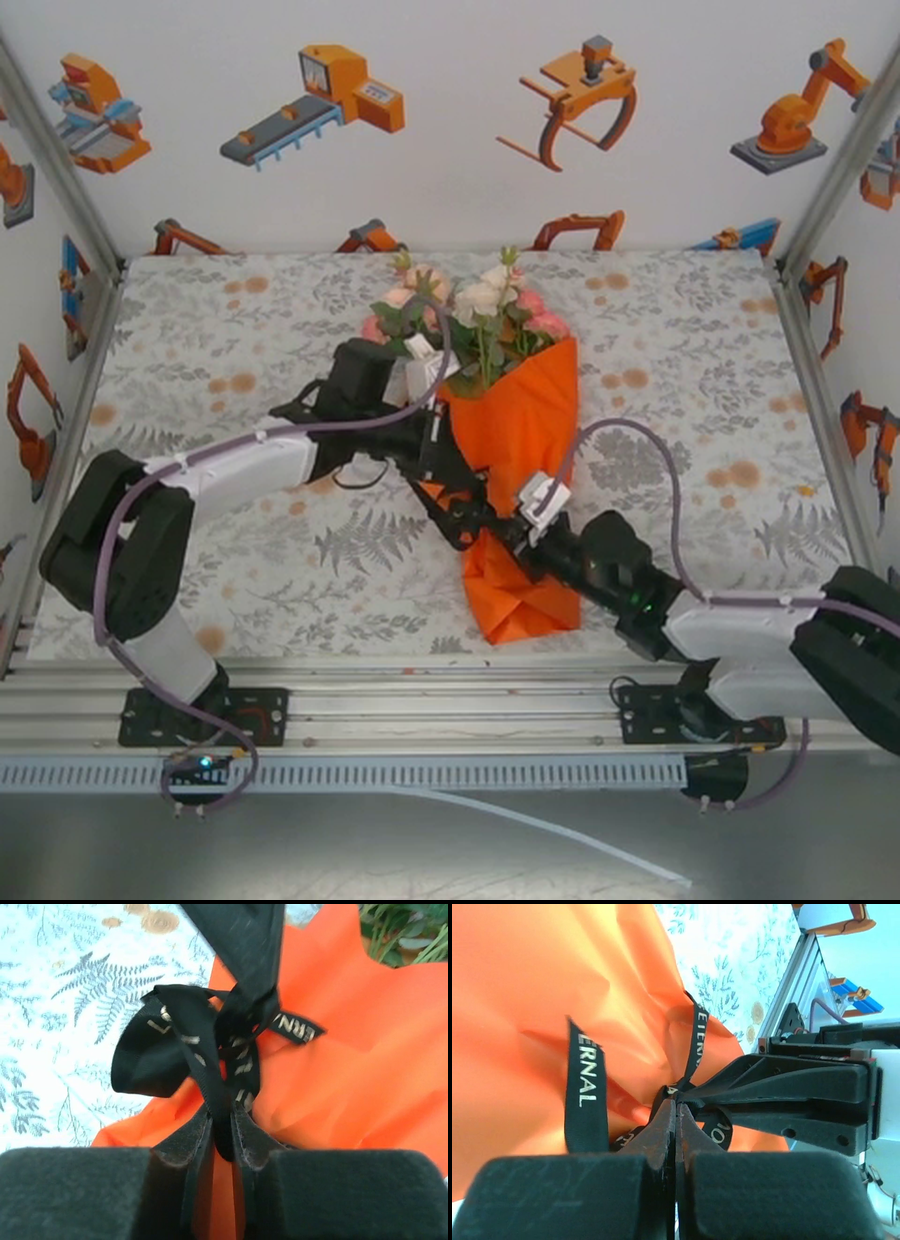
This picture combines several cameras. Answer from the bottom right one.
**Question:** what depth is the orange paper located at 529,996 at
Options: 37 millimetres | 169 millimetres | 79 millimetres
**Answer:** 169 millimetres

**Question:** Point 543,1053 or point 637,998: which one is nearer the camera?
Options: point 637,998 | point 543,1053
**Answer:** point 543,1053

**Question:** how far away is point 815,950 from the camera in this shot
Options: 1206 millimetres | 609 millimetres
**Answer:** 609 millimetres

